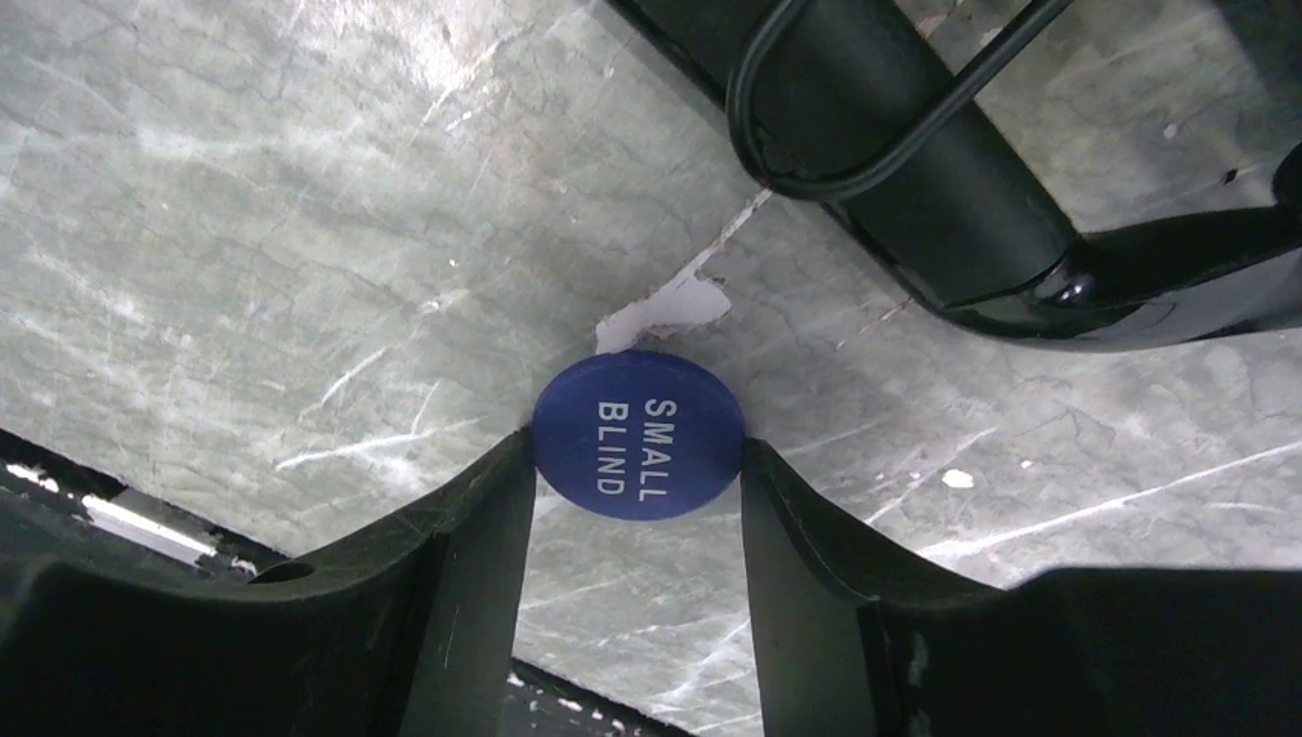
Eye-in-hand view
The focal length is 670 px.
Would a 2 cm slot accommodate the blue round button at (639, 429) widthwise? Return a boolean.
false
